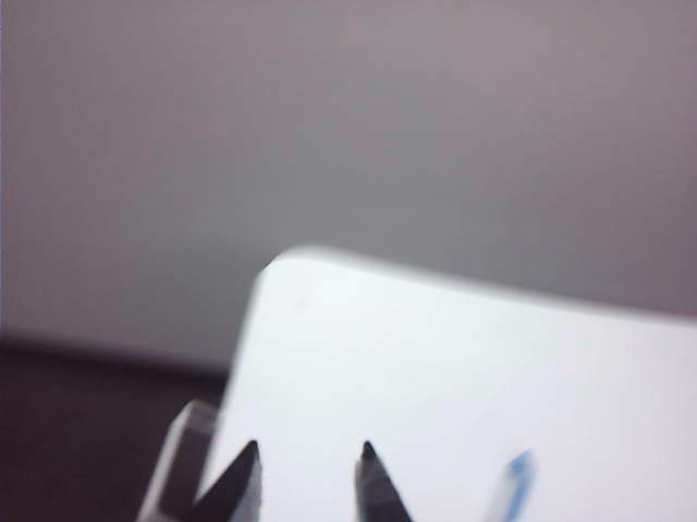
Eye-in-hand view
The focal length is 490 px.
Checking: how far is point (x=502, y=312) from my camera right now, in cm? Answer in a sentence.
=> The range from the camera to point (x=502, y=312) is 46.4 cm.
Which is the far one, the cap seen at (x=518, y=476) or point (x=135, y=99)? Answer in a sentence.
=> Between the cap seen at (x=518, y=476) and point (x=135, y=99), the more distant from the lens is point (x=135, y=99).
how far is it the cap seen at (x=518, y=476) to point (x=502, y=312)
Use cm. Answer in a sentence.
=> The vector from the cap seen at (x=518, y=476) to point (x=502, y=312) has a length of 17.1 cm.
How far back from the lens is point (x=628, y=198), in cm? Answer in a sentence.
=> From the lens, point (x=628, y=198) is about 83.1 cm away.
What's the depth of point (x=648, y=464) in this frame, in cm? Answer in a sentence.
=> The estimated depth of point (x=648, y=464) from the camera is 34.9 cm.
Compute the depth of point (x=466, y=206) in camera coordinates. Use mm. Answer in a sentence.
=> The range from the camera to point (x=466, y=206) is 864 mm.
